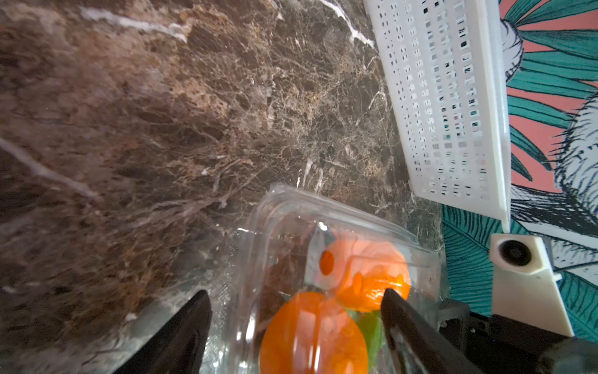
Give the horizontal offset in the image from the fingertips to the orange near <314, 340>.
1.0 cm right
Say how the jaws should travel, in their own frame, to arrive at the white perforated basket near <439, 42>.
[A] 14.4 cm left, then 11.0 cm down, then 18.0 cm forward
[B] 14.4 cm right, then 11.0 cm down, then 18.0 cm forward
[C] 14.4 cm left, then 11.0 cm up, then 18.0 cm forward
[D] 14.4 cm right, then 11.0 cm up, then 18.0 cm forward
[D] 14.4 cm right, then 11.0 cm up, then 18.0 cm forward
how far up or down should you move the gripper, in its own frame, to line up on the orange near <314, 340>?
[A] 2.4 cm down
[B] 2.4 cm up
[A] 2.4 cm down
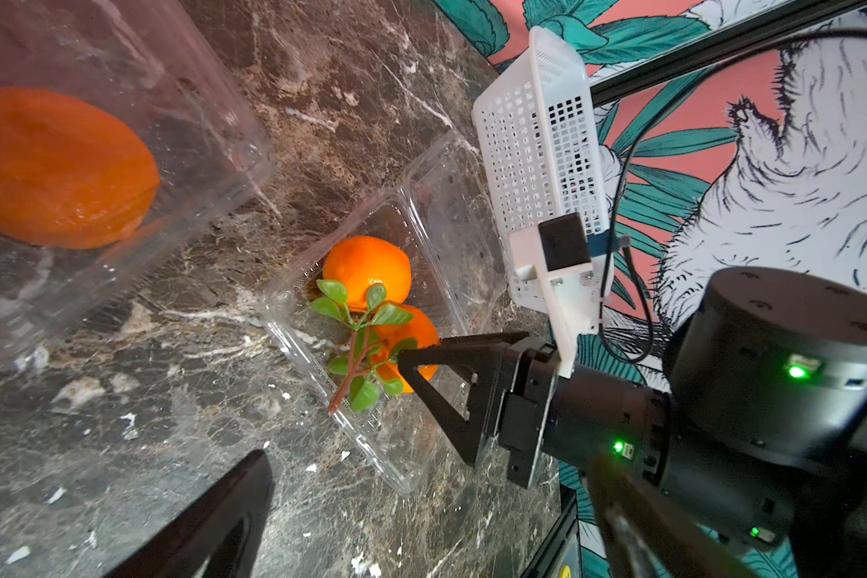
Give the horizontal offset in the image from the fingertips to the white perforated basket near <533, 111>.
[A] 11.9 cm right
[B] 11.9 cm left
[A] 11.9 cm right
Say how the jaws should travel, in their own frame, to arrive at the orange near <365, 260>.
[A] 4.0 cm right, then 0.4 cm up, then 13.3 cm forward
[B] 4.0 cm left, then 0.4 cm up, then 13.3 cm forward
[B] 4.0 cm left, then 0.4 cm up, then 13.3 cm forward
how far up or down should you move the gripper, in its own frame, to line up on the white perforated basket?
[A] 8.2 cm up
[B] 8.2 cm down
[A] 8.2 cm up
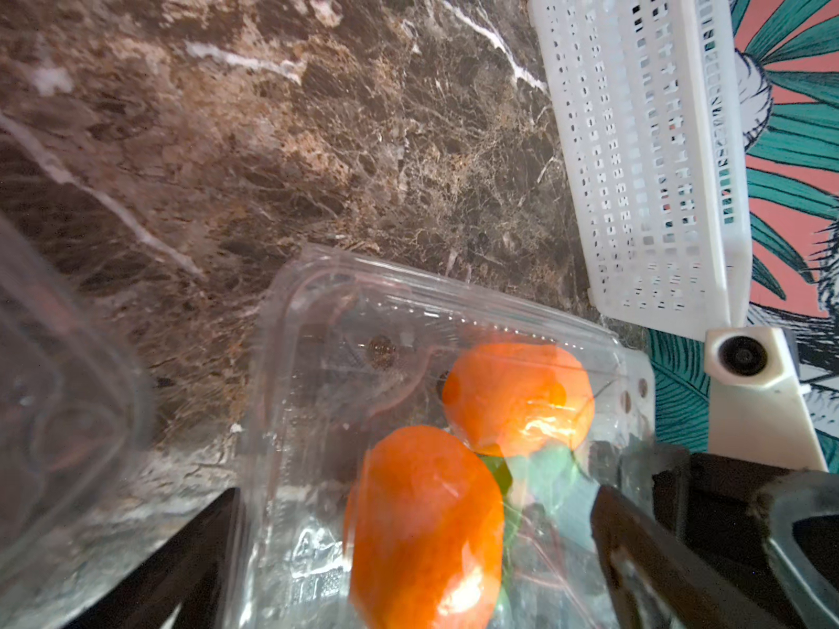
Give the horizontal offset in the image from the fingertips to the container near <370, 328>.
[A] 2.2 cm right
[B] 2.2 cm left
[B] 2.2 cm left
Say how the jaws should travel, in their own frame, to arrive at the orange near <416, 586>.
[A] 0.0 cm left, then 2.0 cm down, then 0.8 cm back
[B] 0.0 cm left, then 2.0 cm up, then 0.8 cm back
[A] 0.0 cm left, then 2.0 cm down, then 0.8 cm back
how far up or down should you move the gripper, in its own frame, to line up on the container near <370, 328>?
0.3 cm up
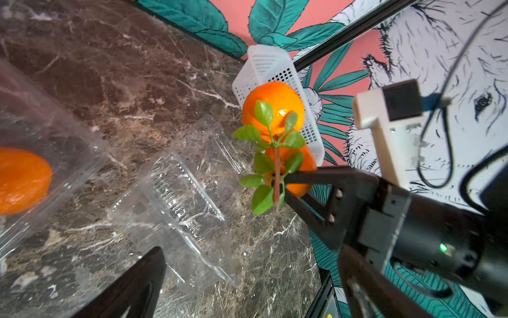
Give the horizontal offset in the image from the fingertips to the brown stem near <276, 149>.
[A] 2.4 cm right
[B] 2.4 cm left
[A] 2.4 cm right
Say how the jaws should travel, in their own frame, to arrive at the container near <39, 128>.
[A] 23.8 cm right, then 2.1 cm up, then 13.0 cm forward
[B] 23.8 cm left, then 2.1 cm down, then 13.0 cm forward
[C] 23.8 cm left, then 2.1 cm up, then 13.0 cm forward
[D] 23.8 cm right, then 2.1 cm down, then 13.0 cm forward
[C] 23.8 cm left, then 2.1 cm up, then 13.0 cm forward
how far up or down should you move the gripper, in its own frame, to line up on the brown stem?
1.8 cm up
